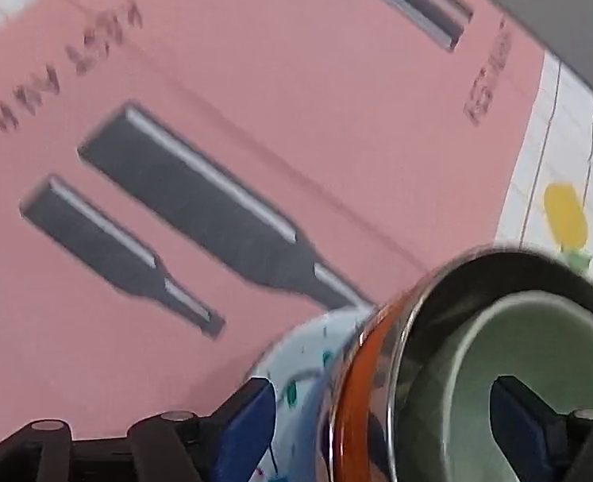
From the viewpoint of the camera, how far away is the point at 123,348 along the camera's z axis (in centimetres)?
22.1

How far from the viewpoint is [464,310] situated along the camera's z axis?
15.0 cm

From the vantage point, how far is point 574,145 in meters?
0.442

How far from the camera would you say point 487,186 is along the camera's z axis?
36.3cm

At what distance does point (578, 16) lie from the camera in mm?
1332

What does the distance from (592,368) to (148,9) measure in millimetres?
279

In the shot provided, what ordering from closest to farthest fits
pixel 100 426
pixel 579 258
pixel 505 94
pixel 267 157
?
pixel 100 426, pixel 267 157, pixel 579 258, pixel 505 94

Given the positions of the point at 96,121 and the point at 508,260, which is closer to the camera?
the point at 508,260

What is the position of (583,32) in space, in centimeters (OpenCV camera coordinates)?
(73.6, -55.8, 135.3)

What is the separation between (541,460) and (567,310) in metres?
0.076

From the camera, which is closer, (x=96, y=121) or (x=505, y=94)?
(x=96, y=121)

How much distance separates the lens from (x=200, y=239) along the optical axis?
0.257 m

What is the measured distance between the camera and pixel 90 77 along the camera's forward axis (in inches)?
10.55

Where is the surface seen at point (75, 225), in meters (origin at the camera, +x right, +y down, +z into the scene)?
(-0.092, -0.006, 0.234)

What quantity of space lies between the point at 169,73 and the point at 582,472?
0.269m

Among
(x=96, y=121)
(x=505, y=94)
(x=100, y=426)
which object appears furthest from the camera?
(x=505, y=94)

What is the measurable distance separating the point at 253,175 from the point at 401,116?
0.119 m

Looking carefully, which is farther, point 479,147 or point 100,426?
point 479,147

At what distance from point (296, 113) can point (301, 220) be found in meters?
0.067

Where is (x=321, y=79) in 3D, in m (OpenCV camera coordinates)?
(0.013, -0.095, 0.339)

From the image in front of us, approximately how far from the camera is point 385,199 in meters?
0.316

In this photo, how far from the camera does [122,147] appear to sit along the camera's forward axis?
10.24 inches

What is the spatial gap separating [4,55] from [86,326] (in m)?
0.138
